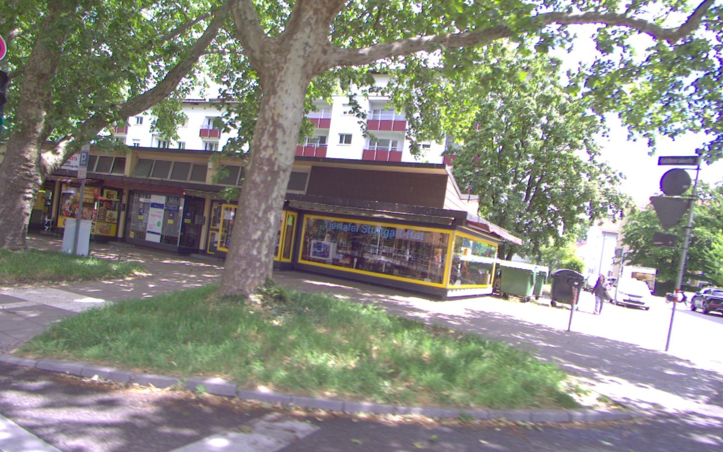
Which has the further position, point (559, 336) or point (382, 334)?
point (559, 336)

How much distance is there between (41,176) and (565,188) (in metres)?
20.9

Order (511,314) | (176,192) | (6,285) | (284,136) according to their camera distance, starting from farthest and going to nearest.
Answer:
(176,192), (511,314), (6,285), (284,136)

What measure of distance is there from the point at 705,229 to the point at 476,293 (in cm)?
5267

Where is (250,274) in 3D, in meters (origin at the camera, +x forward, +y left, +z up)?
(6.76, 1.69, -0.71)

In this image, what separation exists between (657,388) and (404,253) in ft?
32.9

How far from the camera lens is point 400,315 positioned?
31.1ft

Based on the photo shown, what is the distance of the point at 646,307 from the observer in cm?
2493

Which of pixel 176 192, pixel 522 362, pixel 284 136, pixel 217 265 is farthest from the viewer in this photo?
pixel 176 192

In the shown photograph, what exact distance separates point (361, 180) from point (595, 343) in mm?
8500

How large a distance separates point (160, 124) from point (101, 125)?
44.1 ft

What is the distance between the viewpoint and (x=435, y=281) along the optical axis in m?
13.5

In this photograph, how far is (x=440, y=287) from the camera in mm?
13296

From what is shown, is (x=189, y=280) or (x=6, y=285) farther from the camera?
(x=189, y=280)

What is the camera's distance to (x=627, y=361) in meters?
8.74

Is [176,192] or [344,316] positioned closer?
[344,316]

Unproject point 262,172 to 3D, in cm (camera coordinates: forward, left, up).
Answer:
(686, 150, 78)

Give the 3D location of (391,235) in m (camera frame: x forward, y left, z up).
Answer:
(14.25, -0.92, -0.29)

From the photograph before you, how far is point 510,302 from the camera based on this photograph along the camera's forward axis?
55.4 feet

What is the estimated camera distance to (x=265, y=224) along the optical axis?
22.5ft

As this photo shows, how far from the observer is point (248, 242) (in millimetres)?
6820

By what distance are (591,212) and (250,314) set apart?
897 inches

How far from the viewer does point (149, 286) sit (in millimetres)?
9412
